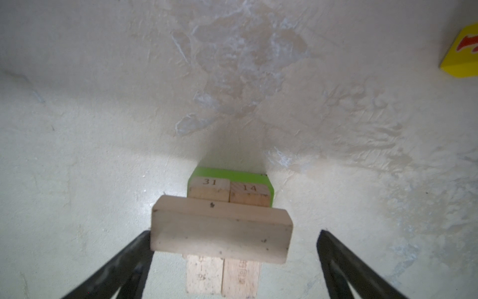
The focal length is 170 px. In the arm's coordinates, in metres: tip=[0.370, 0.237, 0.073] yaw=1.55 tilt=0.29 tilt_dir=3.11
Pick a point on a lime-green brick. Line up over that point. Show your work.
Lime-green brick: pixel (230, 172)
Where the gripper would land: (234, 243)
Gap right in the picture ≈ -0.002 m
Gap up in the picture ≈ 0.023 m
Picture right, in the arm's axes = (cos(yaw), sin(yaw)) = (cos(1.55), sin(1.55)) = (0.021, 1.000)
Picture up, in the arm's axes = (-sin(yaw), cos(yaw)) = (-1.000, 0.021)
Move = gap right × picture right + gap up × picture up = -0.002 × (0.021, 1.000) + 0.023 × (-1.000, 0.021) = (-0.023, -0.002) m
Goal = tip + move = (0.370, 0.237) + (-0.023, -0.002) = (0.347, 0.235) m
Length of the move = √((-0.023)² + (-0.002)²) = 0.023 m
Lined up already (within 0.02 m)? 0.023 ≥ 0.02, so no
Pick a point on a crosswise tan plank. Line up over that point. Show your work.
Crosswise tan plank: pixel (222, 229)
Where the gripper would land: (234, 243)
Gap right in the picture ≈ -0.006 m
Gap up in the picture ≈ 0.011 m
Picture right, in the arm's axes = (cos(yaw), sin(yaw)) = (cos(1.55), sin(1.55)) = (0.021, 1.000)
Picture up, in the arm's axes = (-sin(yaw), cos(yaw)) = (-1.000, 0.021)
Move = gap right × picture right + gap up × picture up = -0.006 × (0.021, 1.000) + 0.011 × (-1.000, 0.021) = (-0.011, -0.006) m
Goal = tip + move = (0.370, 0.237) + (-0.011, -0.006) = (0.359, 0.231) m
Length of the move = √((-0.011)² + (-0.006)²) = 0.013 m
Lined up already (within 0.02 m)? 0.013 < 0.02, so yes
